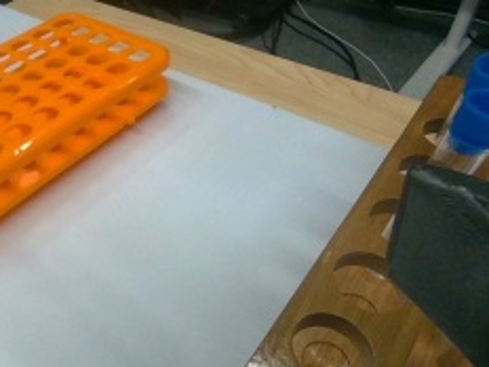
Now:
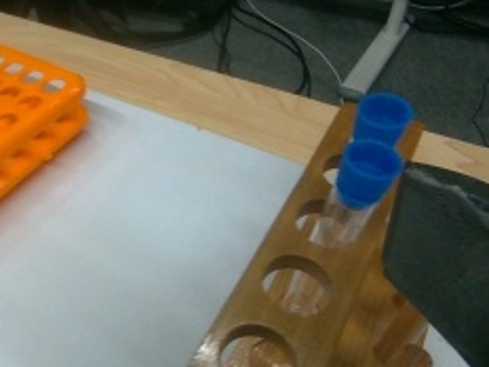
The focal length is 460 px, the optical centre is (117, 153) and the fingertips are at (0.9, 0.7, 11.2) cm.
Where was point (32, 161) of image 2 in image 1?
[116, 123]
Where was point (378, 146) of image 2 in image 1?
out of view
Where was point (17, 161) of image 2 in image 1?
[102, 122]
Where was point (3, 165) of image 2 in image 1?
[89, 125]
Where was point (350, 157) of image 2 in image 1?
[471, 102]
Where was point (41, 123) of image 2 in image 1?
[128, 88]
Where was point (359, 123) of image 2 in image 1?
[475, 77]
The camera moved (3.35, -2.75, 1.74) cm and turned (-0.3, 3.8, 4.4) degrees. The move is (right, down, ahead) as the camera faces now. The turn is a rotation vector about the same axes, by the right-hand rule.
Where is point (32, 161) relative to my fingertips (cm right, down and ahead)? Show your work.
Same point in image 1: (116, 123)
Lens distortion: small
Without the rotation = (116, 123) rotated by (0.3, -3.8, -4.4) degrees = (83, 122)
Disparity in x = 83 - 32 = 51 px
Pixels from centre = 83 - 117 = -34 px
Depth = (focal length * move right - pixels from centre * move ahead) / disparity = (460 * 3.35 - (-34) * 1.74) / 51 = (1541 - (-59.16)) / 51 = 1600.16 / 51 = 31.4 cm
Right of the camera = (x - centre x) * depth / focal length = (32 - 117) * 31.4 / 460 = -5.8 cm
Down from the camera = (y - centre y) * depth / focal length = (161 - 153) * 31.4 / 460 = 0.5 cm
Offset = (right, down, depth) - fingertips = (-5.8, 0.5, 31.4) - (0.9, 0.7, 11.2) = (-6.7, -0.2, 20.2) cm
Is that point where the fingertips would close? no
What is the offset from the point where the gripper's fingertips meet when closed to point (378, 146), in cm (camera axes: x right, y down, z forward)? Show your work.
Same point in image 1: out of view, so can't triangulate
Depth by eye: about 14.1 cm
Right of the camera = (x - centre x) * depth / focal length = (378 - 117) * 14.1 / 460 = 8.0 cm
Down from the camera = (y - centre y) * depth / focal length = (146 - 153) * 14.1 / 460 = -0.2 cm
Offset = (right, down, depth) - fingertips = (8.0, -0.2, 14.1) - (0.9, 0.7, 11.2) = (7.1, -0.9, 2.9) cm
Is that point where the fingertips would close? no
